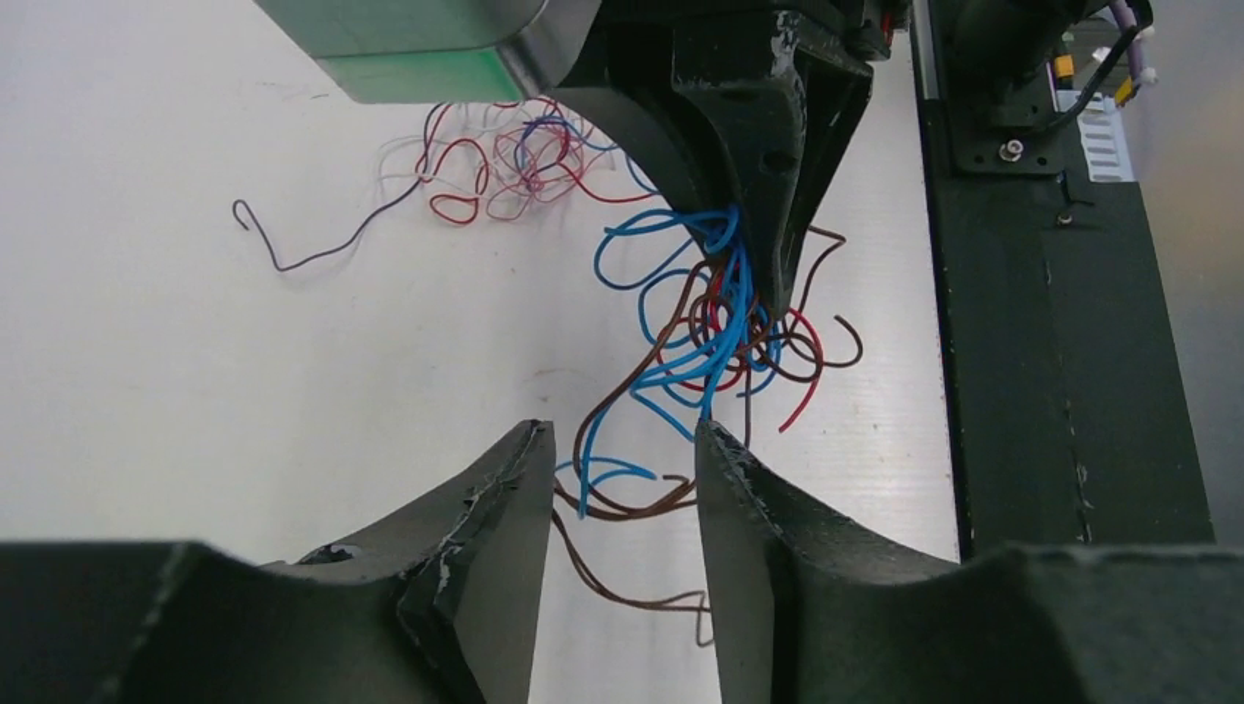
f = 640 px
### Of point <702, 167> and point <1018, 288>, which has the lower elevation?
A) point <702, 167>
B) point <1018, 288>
B) point <1018, 288>

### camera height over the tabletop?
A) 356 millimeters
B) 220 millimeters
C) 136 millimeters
A) 356 millimeters

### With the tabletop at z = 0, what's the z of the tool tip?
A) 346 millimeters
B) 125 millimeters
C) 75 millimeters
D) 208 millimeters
D) 208 millimeters

